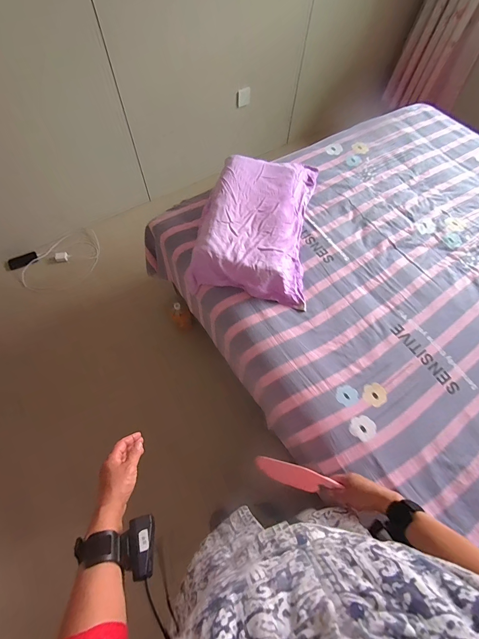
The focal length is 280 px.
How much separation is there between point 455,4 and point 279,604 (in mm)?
2503

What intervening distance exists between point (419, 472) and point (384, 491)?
369 mm

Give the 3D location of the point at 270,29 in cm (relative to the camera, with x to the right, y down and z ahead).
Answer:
(16.2, -151.1, 148.3)

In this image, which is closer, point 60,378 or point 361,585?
point 361,585

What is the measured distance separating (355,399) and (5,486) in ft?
5.619

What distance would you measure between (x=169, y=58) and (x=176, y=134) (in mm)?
344

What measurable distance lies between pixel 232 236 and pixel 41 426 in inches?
64.42

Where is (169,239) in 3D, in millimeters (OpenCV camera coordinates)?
(-276, -318, 1131)

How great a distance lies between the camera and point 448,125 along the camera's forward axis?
1.395 m

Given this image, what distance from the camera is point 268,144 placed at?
200.0 cm

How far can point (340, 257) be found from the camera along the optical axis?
1.075 meters

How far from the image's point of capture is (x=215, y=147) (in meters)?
1.902

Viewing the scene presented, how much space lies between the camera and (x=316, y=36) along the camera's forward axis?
1542 millimetres

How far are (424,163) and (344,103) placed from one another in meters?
0.936

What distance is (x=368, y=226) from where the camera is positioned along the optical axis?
114.0 cm

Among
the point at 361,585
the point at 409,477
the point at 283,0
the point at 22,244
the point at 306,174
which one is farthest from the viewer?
the point at 22,244

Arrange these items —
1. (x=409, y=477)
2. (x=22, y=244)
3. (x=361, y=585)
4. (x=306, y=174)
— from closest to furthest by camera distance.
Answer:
(x=361, y=585) → (x=409, y=477) → (x=306, y=174) → (x=22, y=244)

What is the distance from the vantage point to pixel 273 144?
2013mm

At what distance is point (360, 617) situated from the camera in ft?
0.654

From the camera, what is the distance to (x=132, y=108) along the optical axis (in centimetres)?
152.8

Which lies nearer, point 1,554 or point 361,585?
point 361,585

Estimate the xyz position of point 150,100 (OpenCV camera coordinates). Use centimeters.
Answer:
(-49.1, -120.7, 156.9)

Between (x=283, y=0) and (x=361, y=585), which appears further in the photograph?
(x=283, y=0)
